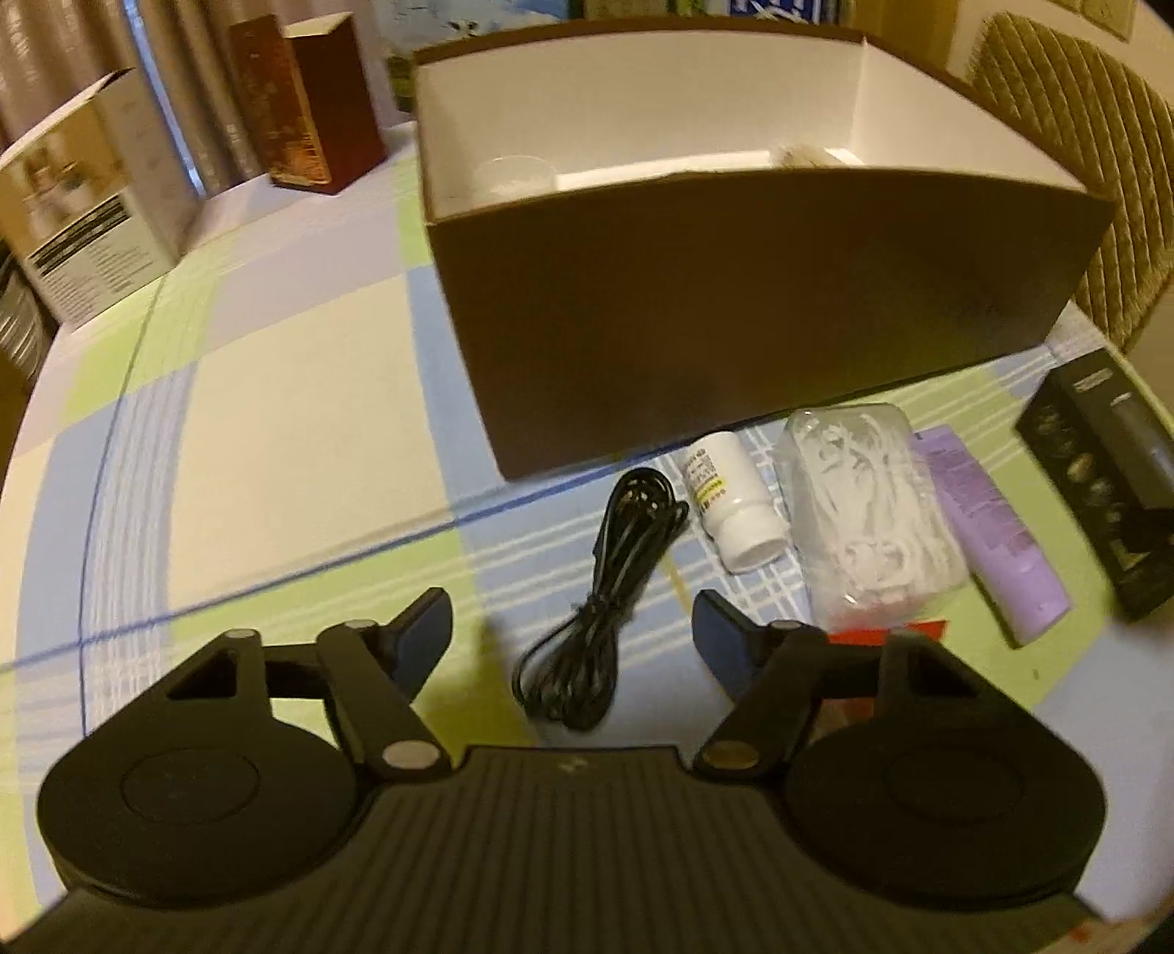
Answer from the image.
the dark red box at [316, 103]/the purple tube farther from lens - The dark red box
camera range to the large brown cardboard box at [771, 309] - 0.171m
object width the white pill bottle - 0.027m
